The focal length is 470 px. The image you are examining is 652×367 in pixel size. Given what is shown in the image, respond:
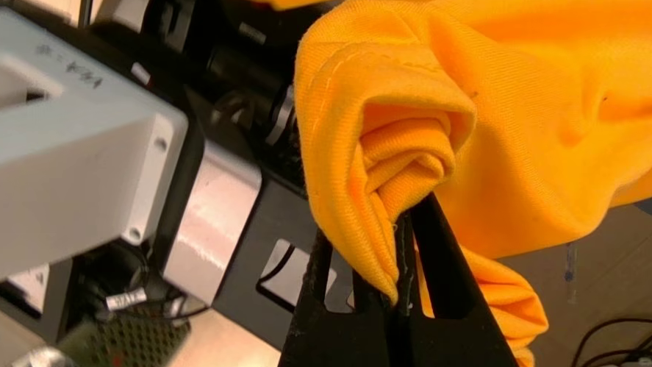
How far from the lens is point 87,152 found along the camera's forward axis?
330 millimetres

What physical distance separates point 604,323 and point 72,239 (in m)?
0.963

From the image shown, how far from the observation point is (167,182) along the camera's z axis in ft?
1.343

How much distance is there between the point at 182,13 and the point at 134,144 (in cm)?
43.7

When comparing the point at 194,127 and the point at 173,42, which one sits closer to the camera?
the point at 194,127

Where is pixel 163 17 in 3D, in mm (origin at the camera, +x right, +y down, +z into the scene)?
(-250, -257, 739)

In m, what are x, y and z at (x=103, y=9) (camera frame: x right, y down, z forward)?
(-0.350, -0.273, 0.753)

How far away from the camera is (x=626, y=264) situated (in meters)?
0.856

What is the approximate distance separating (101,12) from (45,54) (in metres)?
0.432

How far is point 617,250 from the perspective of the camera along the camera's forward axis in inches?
33.54

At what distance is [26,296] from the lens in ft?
1.580

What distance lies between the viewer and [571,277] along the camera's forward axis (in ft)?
2.991

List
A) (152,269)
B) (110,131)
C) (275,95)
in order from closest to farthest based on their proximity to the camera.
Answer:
1. (110,131)
2. (152,269)
3. (275,95)

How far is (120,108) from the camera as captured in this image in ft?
1.196

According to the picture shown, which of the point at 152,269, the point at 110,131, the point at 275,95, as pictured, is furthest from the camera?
the point at 275,95

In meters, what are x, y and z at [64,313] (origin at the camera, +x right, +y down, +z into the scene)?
(-0.260, 0.130, 0.477)

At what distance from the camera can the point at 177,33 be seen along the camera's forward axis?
2.473ft

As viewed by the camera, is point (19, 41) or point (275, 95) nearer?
point (19, 41)

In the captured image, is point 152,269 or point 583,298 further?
point 583,298

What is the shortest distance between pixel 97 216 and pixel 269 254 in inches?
5.55

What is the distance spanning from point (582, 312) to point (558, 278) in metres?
0.091

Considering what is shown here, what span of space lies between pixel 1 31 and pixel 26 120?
130 mm

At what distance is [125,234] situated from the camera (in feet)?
1.441
